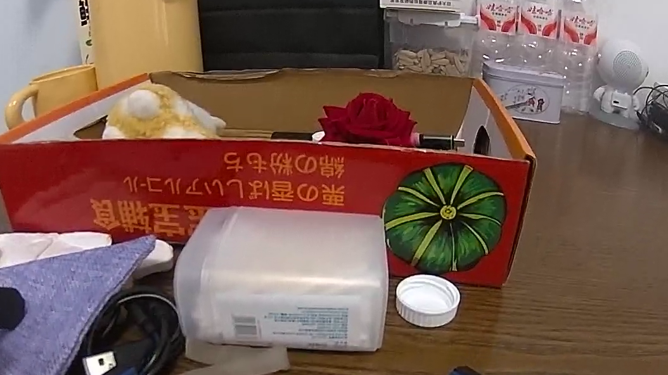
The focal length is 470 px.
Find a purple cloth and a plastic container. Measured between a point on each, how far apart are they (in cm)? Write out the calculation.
Purple cloth: pixel (65, 291), depth ≈ 19.2 cm
Plastic container: pixel (301, 280), depth ≈ 17.7 cm
Offset across the image ≈ 10.4 cm
Depth offset = 19.2 − 17.7 = 1.5 cm
Total distance = √(offset across the image² + depth offset²) = √(10.4² + 1.5²) = 10.5 cm
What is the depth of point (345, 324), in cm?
17.8
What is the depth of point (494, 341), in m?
0.195
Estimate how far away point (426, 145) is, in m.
0.272
